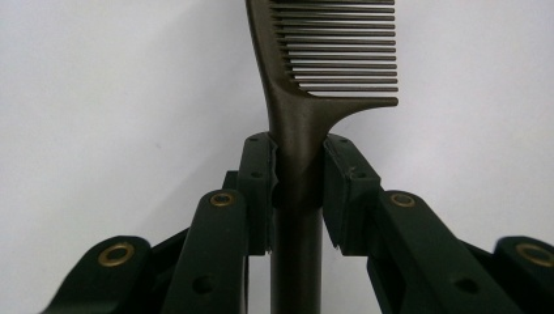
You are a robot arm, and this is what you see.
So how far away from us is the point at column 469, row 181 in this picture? 16.2 cm.
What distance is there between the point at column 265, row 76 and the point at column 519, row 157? About 16.4 cm apart.
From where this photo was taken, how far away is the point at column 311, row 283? That's 10.1 cm.
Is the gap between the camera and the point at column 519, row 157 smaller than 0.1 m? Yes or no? No
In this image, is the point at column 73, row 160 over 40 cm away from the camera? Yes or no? No
